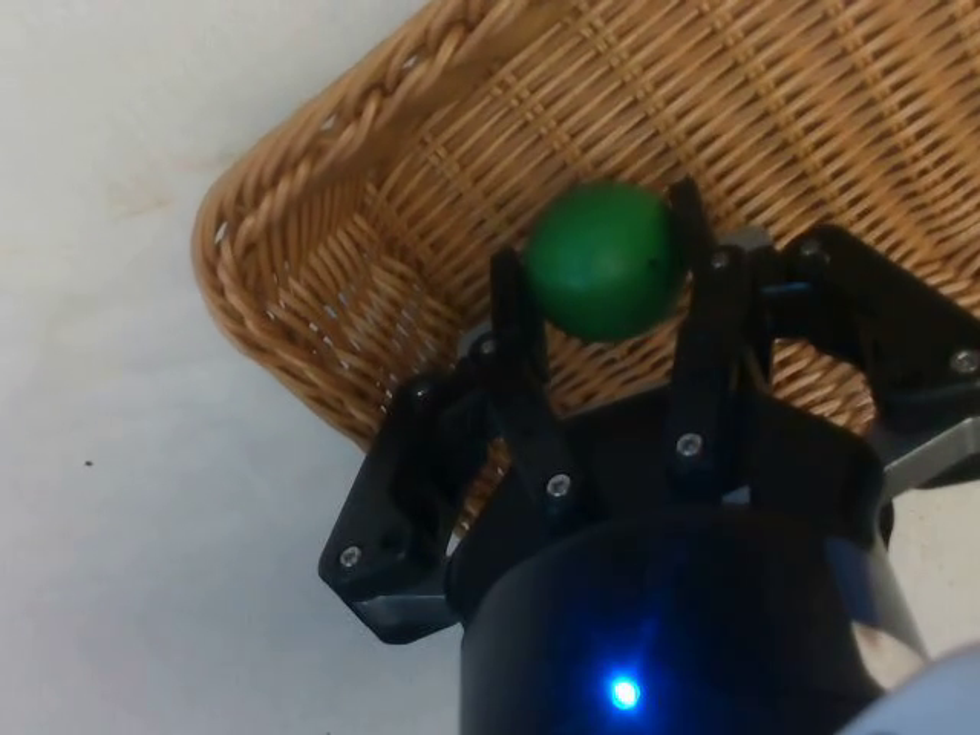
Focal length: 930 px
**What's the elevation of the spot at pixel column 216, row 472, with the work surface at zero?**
about 0.0 cm

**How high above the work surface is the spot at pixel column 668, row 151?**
about 1.6 cm

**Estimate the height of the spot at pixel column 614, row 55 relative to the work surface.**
about 1.6 cm

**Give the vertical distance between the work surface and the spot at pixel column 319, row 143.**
about 6.4 cm

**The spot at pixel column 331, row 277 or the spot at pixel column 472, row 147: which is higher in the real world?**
the spot at pixel column 331, row 277

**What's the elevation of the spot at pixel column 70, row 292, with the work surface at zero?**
about 0.0 cm

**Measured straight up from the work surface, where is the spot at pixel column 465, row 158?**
about 1.6 cm

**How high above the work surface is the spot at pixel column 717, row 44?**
about 1.5 cm

